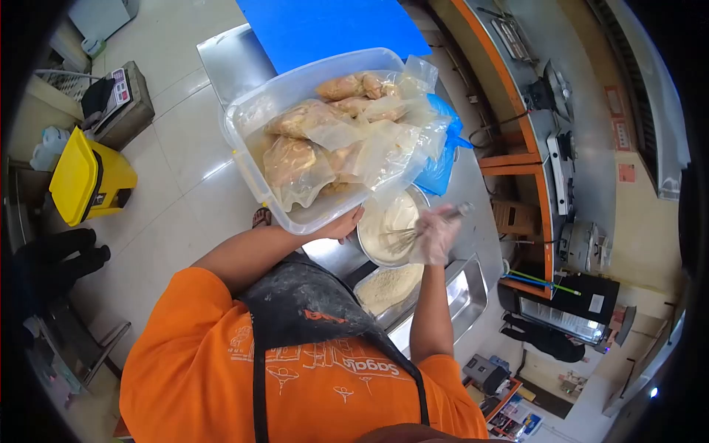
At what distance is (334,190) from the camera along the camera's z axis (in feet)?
1.668

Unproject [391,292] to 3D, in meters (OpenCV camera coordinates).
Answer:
(0.135, 0.234, 0.696)

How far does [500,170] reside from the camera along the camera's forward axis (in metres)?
1.607

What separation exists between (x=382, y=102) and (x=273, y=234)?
0.318 meters

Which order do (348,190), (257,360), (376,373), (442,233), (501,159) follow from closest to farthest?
(257,360)
(376,373)
(442,233)
(348,190)
(501,159)

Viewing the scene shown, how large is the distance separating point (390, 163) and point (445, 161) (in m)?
0.327

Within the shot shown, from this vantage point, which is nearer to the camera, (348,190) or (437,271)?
(437,271)

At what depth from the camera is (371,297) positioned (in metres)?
0.688

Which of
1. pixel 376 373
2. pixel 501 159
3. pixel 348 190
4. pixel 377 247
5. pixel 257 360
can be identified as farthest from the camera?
pixel 501 159

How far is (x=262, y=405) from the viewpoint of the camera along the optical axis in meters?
0.132

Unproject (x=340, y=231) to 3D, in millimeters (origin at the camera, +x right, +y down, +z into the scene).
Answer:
(-19, 24, 487)

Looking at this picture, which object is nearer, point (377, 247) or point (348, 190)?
point (348, 190)

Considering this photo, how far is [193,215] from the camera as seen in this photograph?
1.238 metres

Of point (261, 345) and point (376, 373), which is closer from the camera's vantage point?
point (261, 345)

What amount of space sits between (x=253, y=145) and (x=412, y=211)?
47.5 cm

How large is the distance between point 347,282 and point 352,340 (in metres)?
0.369

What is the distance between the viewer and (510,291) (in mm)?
2017

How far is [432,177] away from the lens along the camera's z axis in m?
0.655

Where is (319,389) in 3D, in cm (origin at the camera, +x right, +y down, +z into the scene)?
(-2.9, 15.9, 17.0)

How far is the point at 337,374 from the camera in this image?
0.199 metres

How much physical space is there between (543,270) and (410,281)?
1871mm

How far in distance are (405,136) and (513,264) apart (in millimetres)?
2772

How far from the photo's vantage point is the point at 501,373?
182.5cm
